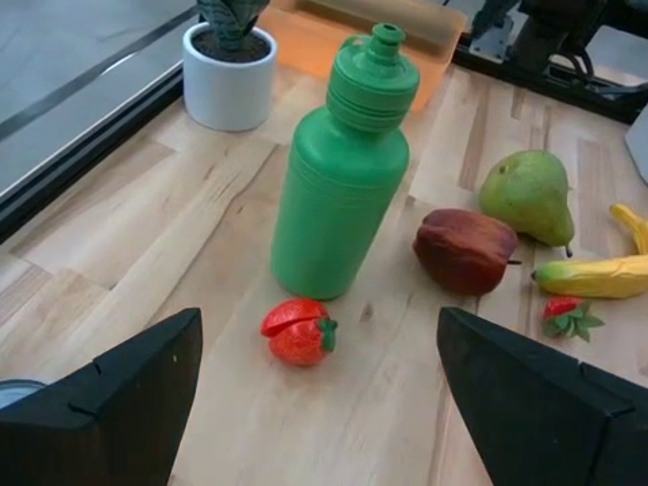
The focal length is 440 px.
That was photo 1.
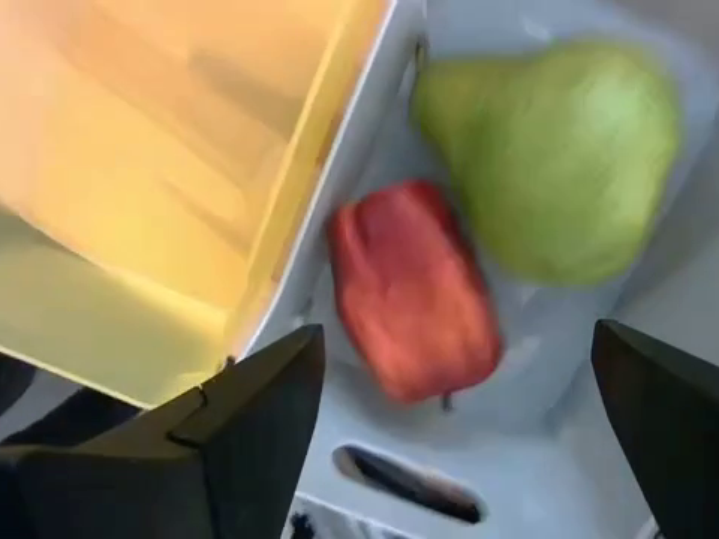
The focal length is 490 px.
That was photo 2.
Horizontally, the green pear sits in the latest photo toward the right.
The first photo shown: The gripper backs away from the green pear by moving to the left.
